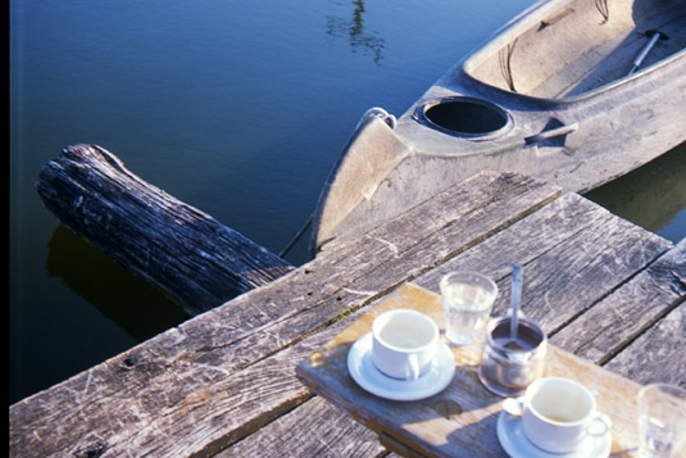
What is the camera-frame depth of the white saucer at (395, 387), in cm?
148.6
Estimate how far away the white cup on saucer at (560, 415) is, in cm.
136.7
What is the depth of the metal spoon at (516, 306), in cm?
147.2
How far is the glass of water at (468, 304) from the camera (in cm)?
161.6
